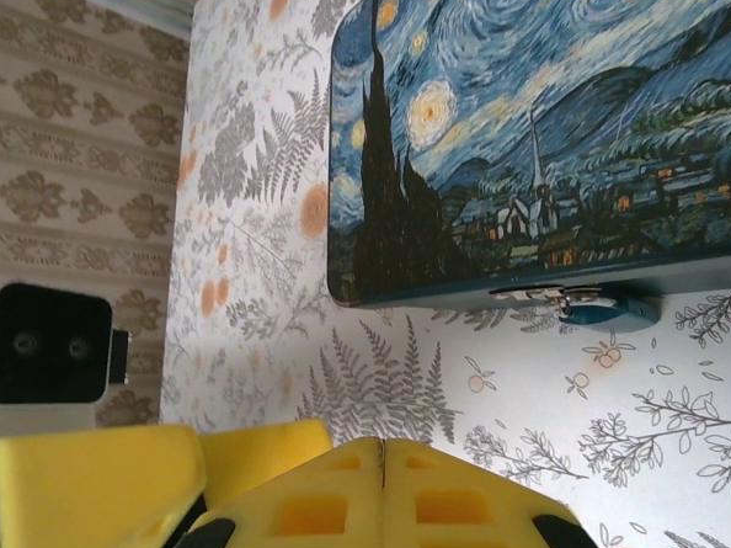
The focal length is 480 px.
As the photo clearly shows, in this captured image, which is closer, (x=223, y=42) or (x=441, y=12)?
(x=441, y=12)

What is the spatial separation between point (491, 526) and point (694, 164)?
0.082 m

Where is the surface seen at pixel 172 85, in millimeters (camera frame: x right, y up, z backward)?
(-300, 293, -753)

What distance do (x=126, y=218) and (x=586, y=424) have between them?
682mm

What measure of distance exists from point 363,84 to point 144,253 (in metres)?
0.604

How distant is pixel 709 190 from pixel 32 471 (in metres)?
0.144

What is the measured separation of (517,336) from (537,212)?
0.099 m

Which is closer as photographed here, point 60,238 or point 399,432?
point 399,432

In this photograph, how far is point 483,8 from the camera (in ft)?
0.478

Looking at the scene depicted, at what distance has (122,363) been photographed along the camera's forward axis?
0.202 metres

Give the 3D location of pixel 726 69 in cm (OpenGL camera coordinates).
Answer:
(7.1, 4.0, -9.2)

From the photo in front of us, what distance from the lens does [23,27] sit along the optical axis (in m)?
0.640

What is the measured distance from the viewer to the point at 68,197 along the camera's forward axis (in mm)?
652

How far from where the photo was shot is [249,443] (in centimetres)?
13.0

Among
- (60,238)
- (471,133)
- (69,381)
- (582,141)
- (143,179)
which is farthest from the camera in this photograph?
(143,179)

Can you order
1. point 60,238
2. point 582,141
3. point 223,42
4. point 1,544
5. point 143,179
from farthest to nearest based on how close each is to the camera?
point 143,179, point 60,238, point 223,42, point 582,141, point 1,544

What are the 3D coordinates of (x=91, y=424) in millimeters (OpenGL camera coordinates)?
(-100, -55, -176)

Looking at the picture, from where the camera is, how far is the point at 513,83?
0.133 metres

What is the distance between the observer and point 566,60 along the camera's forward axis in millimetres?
121

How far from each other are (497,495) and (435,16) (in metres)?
0.152

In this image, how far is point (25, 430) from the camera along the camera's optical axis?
15.8cm

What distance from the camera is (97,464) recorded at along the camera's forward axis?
0.097 m
